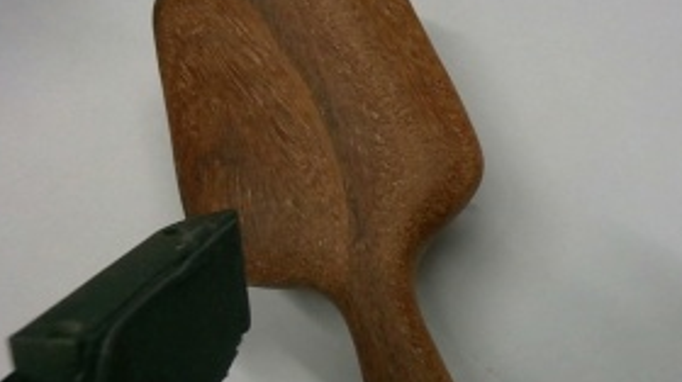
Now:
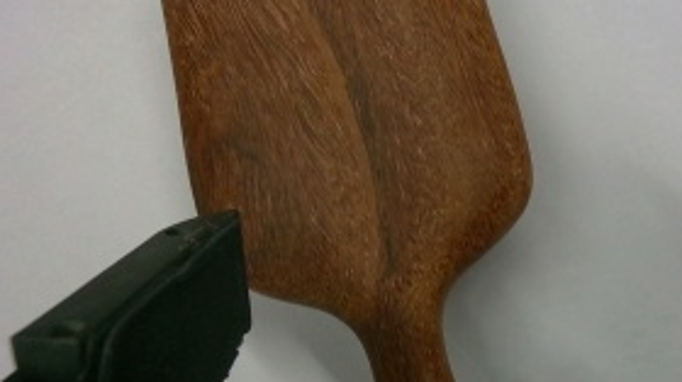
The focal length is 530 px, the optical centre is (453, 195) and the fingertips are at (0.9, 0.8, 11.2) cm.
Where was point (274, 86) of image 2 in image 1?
[251, 105]
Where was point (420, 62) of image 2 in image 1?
[373, 73]
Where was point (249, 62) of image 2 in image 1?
[230, 92]
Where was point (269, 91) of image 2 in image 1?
[247, 109]
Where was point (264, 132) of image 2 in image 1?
[243, 141]
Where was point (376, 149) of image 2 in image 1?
[340, 140]
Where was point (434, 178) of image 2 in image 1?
[392, 157]
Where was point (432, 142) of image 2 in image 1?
[388, 129]
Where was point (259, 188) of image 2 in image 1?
[240, 185]
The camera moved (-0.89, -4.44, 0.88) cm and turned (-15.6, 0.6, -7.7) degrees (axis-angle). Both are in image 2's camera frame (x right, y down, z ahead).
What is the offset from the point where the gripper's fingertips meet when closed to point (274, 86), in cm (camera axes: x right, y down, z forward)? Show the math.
Same point in image 1: (251, 105)
Lens distortion: small
Without the rotation = (251, 105) rotated by (15.6, -0.6, 7.7) degrees = (250, -86)
Shift in y = -86 − 86 = -172 px
Pixels from centre = -86 − 195 = -281 px
Depth = (focal length × move down − pixels from centre × move ahead) / shift = (530 × (-4.44) − (-281) × 0.88) / (-172) = (-2353.2 − (-247.28)) / (-172) = -2105.92 / (-172) = 12.2 cm
Right of the camera = (x − centre x) × depth / focal length = (274 − 453) × 12.2 / 530 = -4.1 cm
Down from the camera = (y − centre y) × depth / focal length = (86 − 195) × 12.2 / 530 = -2.5 cm
Offset = (right, down, depth) − fingertips = (-4.1, -2.5, 12.2) − (0.9, 0.8, 11.2) = (-5.0, -3.3, 1.0) cm
Would the fingertips close on that exact spot? no
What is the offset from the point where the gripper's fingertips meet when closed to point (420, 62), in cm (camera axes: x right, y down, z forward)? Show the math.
Same point in image 1: (373, 73)
Lens distortion: small
Without the rotation = (373, 73) rotated by (15.6, -0.6, 7.7) degrees = (387, -105)
Shift in y = -105 − 62 = -167 px
Pixels from centre = -105 − 195 = -300 px
Depth = (focal length × move down − pixels from centre × move ahead) / shift = (530 × (-4.44) − (-300) × 0.88) / (-167) = (-2353.2 − (-264)) / (-167) = -2089.2 / (-167) = 12.5 cm
Right of the camera = (x − centre x) × depth / focal length = (420 − 453) × 12.5 / 530 = -0.8 cm
Down from the camera = (y − centre y) × depth / focal length = (62 − 195) × 12.5 / 530 = -3.1 cm
Offset = (right, down, depth) − fingertips = (-0.8, -3.1, 12.5) − (0.9, 0.8, 11.2) = (-1.7, -3.9, 1.3) cm
Would the fingertips close on that exact spot? no
